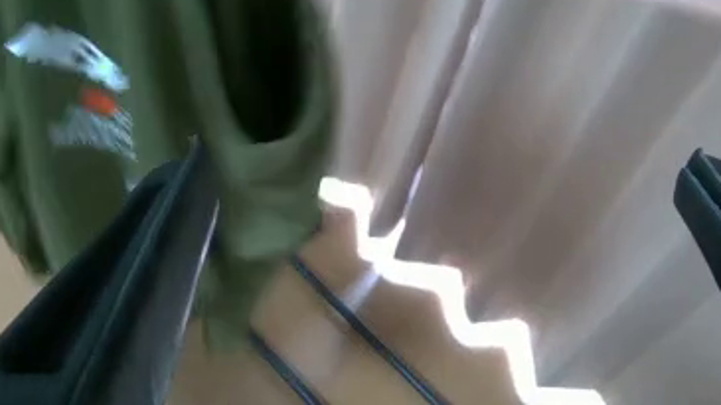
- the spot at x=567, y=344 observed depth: 108.1cm
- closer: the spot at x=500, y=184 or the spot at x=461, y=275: The spot at x=500, y=184
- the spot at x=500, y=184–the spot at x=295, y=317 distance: 42.6cm
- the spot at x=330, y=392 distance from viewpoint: 106.5cm
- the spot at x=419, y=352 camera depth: 112.4cm
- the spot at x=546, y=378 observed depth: 115.3cm
